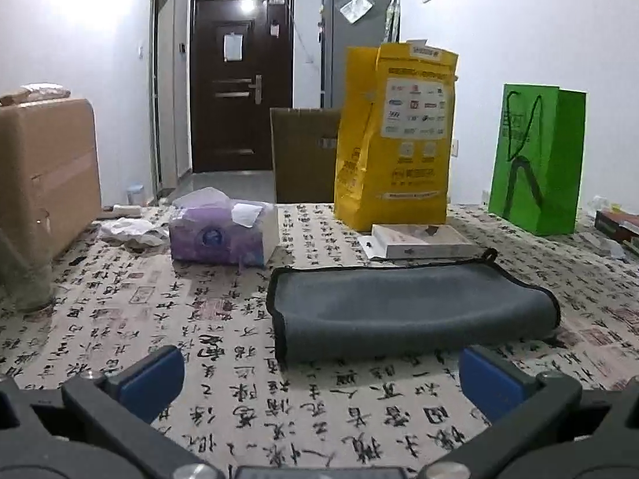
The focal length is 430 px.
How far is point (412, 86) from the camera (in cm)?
62.2
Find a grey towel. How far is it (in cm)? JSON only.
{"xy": [412, 309], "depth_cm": 43.4}
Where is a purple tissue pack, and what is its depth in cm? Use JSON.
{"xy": [224, 234], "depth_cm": 55.4}
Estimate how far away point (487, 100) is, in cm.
173.9
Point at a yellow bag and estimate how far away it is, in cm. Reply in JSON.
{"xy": [395, 146], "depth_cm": 65.9}
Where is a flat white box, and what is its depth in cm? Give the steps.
Location: (421, 242)
Endpoints: (371, 242), (469, 242)
Size in pixels = 469 - 371 = 98 px
Actual size ≈ 14.6 cm
Depth = focal length · actual size / size in pixels = 430 · 14.6 / 98 = 64.1 cm
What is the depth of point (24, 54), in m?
1.93
